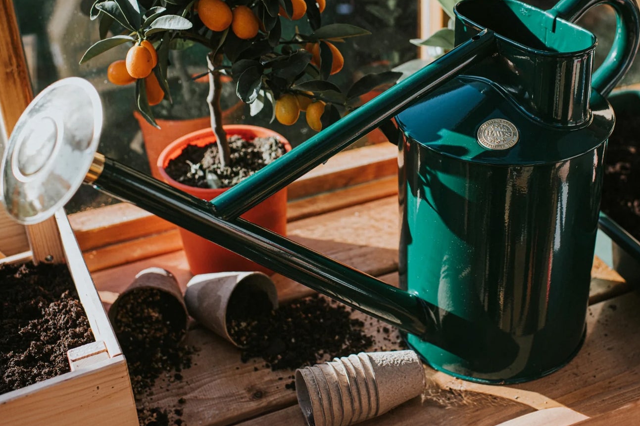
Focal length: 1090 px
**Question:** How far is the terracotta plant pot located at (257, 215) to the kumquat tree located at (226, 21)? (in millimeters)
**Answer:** I'd say 216 mm.

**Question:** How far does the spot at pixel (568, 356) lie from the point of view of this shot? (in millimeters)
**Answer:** Maybe 1040 mm.

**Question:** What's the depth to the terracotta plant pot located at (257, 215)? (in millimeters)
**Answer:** Looks like 1115 mm.

